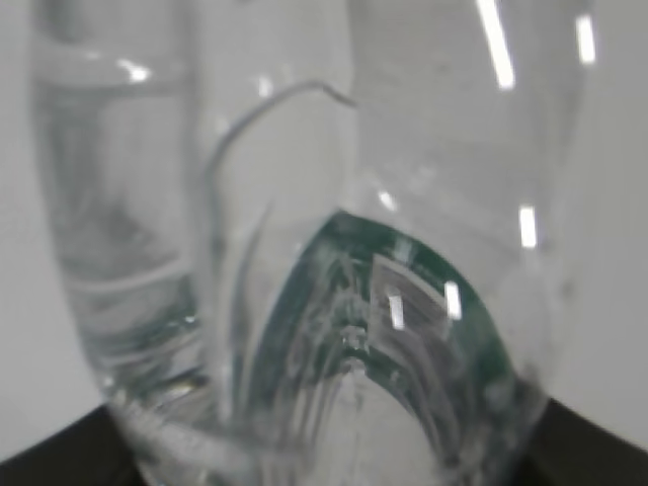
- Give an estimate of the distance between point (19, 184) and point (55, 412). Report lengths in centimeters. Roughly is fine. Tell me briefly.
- The estimated distance from point (55, 412) to point (19, 184) is 16 centimeters.
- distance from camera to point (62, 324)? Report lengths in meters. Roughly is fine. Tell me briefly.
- The camera sees point (62, 324) at a depth of 0.36 meters.
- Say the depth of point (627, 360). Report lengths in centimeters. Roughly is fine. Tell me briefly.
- In camera coordinates, point (627, 360) has a depth of 30 centimeters.
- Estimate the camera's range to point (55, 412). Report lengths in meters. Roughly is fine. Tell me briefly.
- From where the picture was taken, point (55, 412) is about 0.35 meters away.
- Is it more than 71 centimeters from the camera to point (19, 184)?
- no
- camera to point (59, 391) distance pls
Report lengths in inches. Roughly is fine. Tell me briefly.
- In this image, the depth of point (59, 391) is roughly 14 inches.
